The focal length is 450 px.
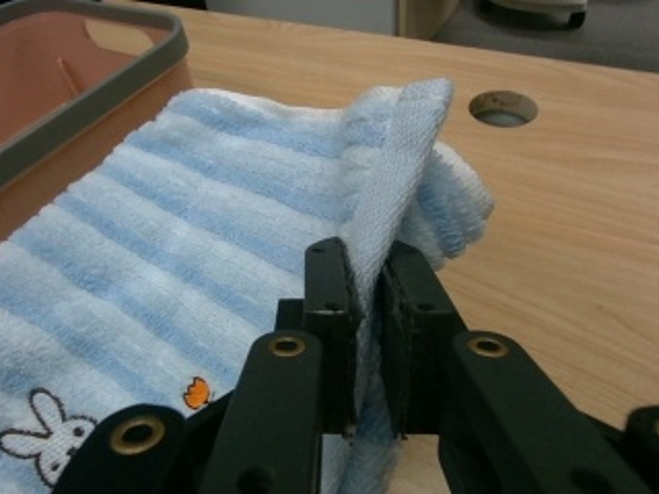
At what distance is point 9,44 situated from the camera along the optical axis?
1.157 feet

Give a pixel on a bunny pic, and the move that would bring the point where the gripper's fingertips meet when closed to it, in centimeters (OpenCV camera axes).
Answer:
(50,445), offset (-7.4, 4.2, -0.6)

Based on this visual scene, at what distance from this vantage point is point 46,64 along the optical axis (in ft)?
1.240

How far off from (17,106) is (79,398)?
0.362m

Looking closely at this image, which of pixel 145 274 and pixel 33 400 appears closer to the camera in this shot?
pixel 33 400

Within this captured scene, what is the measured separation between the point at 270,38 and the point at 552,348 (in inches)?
15.64

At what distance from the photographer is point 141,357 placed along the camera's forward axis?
0.419ft

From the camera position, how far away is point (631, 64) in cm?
136.2

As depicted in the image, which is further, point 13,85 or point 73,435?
point 13,85

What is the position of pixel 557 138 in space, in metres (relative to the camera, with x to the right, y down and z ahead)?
(0.156, -0.074, 0.308)

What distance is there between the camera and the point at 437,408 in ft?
0.253

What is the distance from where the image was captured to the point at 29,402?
0.110 meters

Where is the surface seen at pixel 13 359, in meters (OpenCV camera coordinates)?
(-0.081, 0.029, 0.113)

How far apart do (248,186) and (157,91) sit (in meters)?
0.154

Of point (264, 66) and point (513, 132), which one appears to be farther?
point (264, 66)

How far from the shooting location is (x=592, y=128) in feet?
1.020

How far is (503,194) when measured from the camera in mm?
278

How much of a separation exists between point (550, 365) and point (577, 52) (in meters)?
1.563
